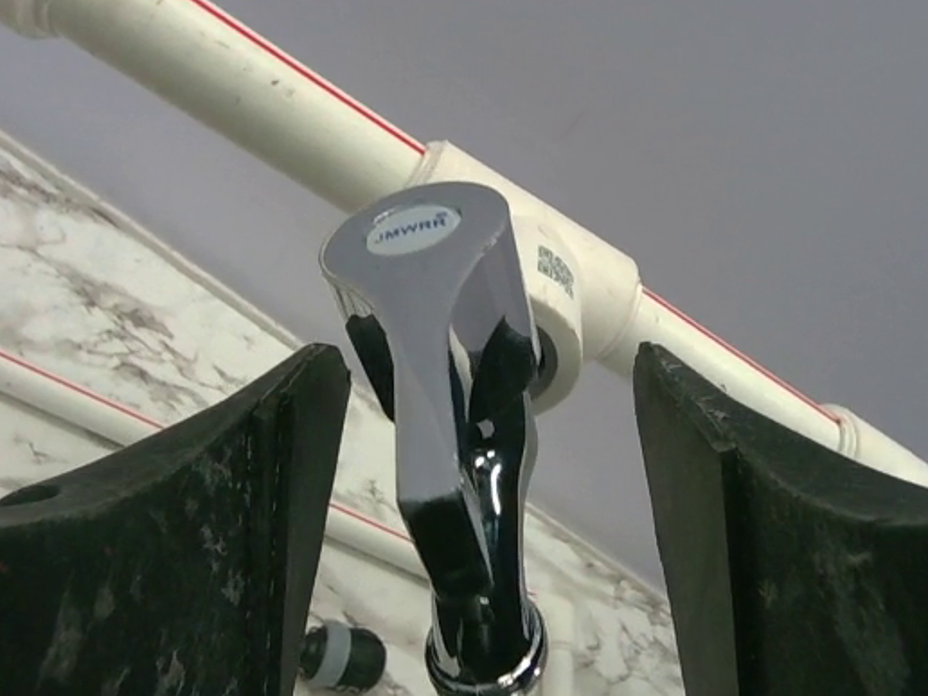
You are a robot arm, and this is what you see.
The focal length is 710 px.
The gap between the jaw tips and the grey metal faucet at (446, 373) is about 7 cm.
